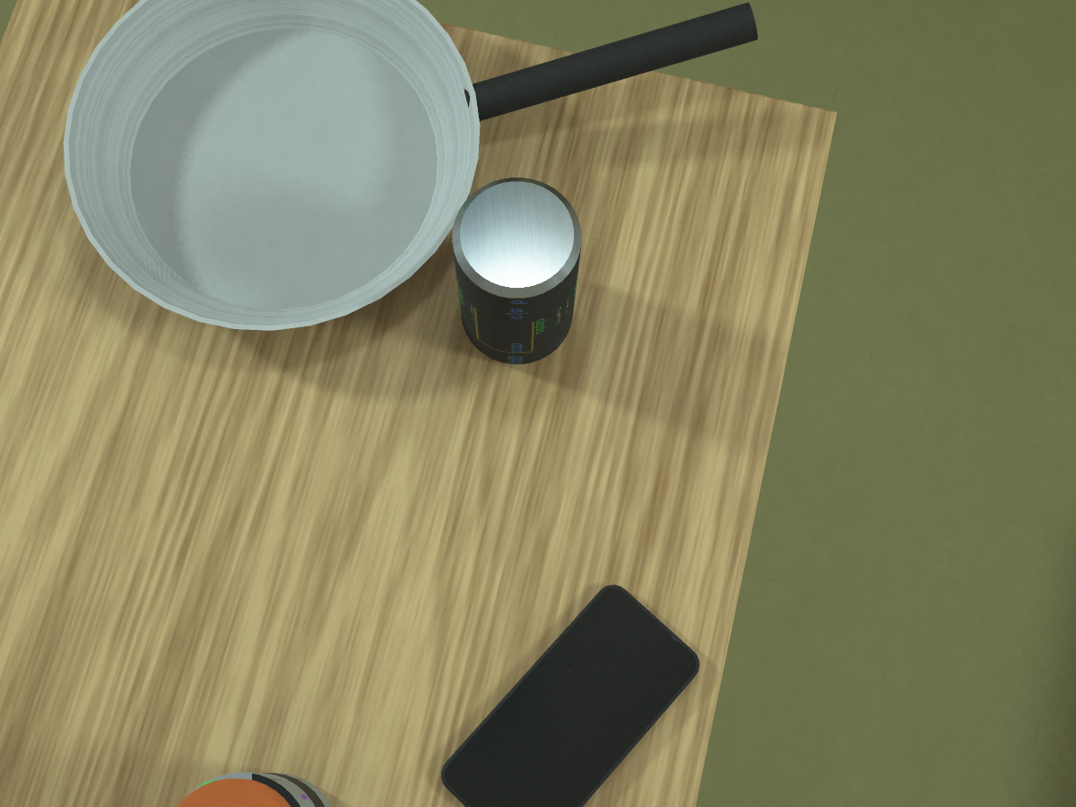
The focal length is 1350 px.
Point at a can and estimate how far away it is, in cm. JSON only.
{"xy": [516, 268], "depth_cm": 67.9}
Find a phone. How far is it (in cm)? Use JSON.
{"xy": [575, 710], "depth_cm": 73.3}
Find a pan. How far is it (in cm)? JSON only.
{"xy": [301, 145], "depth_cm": 82.4}
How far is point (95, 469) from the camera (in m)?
0.773
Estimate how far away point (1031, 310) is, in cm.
181.4
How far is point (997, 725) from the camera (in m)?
1.668
